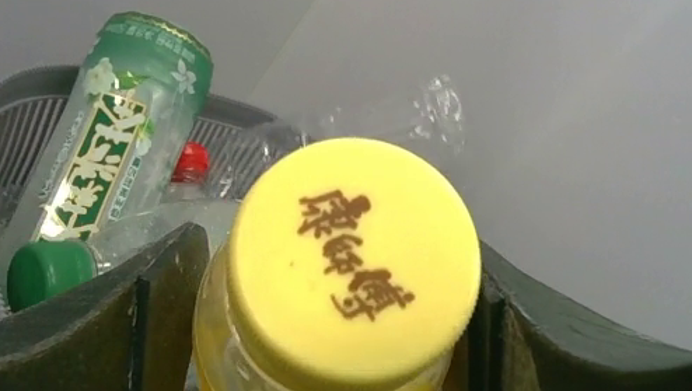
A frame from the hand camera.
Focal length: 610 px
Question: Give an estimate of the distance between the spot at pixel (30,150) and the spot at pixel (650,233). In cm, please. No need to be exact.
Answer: roughly 37 centimeters

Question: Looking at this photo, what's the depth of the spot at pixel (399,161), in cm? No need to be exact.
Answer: Its depth is about 10 centimeters.

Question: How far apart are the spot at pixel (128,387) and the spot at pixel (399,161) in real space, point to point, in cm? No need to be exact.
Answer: Around 5 centimeters, point to point.

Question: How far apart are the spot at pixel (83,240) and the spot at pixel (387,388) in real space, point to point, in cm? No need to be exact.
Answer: 22 centimeters

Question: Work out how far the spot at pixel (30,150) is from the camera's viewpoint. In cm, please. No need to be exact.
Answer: 29 centimeters, roughly.

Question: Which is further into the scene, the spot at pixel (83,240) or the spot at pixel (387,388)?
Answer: The more distant is the spot at pixel (83,240).

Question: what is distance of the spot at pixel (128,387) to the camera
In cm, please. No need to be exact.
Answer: The spot at pixel (128,387) sits about 9 centimeters away.

